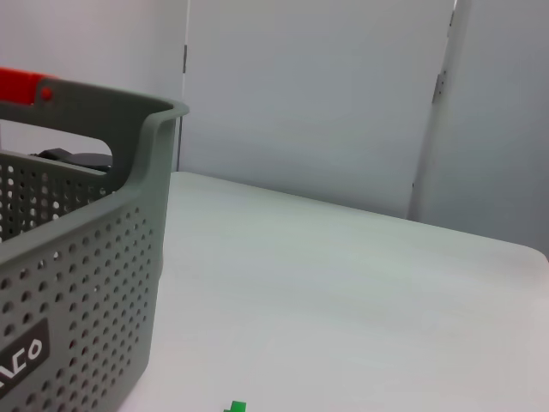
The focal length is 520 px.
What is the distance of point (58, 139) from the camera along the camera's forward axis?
670mm

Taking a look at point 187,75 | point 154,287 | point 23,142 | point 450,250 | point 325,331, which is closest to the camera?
point 154,287

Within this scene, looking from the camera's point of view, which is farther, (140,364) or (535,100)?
(535,100)

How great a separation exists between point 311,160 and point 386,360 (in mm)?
472

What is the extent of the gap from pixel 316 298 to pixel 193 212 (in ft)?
0.854

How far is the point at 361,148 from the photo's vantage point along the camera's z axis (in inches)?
33.07

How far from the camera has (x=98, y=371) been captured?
293 mm

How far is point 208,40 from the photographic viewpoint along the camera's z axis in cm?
83.2

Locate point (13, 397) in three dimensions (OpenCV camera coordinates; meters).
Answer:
(-0.107, 0.079, 0.221)

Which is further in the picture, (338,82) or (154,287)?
(338,82)

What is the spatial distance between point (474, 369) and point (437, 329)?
0.203ft

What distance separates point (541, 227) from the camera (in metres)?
0.826

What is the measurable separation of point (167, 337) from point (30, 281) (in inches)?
8.88

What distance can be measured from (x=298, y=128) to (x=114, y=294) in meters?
0.599

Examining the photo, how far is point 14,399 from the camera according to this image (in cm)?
22.2

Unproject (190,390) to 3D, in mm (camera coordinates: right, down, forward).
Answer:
(-55, 128, 372)

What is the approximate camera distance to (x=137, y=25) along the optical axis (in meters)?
0.752

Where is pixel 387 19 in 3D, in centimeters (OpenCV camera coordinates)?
(17.4, -27.9, 77.1)

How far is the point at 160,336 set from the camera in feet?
1.408

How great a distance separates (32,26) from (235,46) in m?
0.337

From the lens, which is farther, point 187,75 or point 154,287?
point 187,75

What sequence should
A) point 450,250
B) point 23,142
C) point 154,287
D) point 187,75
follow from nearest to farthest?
point 154,287 → point 23,142 → point 450,250 → point 187,75

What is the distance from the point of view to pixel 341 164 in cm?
85.5
